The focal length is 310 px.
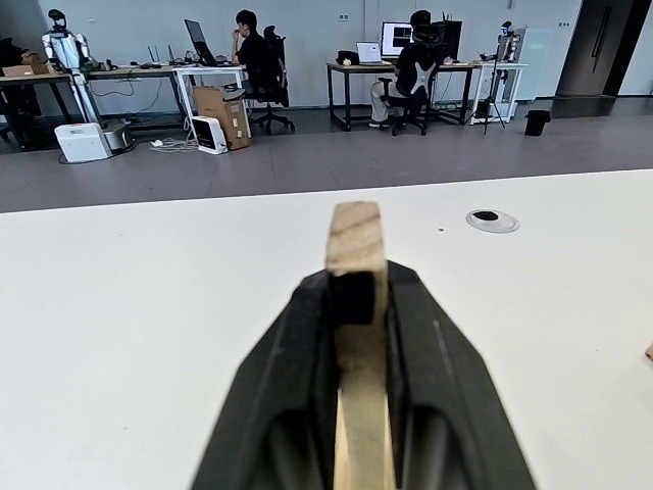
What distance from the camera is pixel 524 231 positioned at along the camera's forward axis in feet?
1.11

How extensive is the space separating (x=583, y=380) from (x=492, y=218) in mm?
211

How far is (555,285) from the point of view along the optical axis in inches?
10.32

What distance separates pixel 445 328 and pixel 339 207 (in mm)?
43

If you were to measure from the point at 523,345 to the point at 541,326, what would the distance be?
0.03m

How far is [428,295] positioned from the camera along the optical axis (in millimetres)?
74

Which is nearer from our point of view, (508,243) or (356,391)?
(356,391)

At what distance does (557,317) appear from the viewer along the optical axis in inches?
9.11

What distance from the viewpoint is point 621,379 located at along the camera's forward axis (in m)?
0.19

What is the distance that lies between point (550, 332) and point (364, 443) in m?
0.19

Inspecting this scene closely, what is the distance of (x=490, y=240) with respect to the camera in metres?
0.33

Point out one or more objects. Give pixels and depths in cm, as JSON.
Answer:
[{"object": "wooden bar", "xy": [357, 306], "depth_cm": 7.0}]

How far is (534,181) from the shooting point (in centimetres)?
44.9

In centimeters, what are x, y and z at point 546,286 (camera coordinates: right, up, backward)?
(16.9, -2.1, -26.1)

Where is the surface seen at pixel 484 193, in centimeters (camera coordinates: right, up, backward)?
(18.7, 9.1, -41.8)

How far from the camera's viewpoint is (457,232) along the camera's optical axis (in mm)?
339

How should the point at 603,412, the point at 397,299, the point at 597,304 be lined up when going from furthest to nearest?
the point at 597,304
the point at 603,412
the point at 397,299

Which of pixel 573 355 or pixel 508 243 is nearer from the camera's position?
pixel 573 355
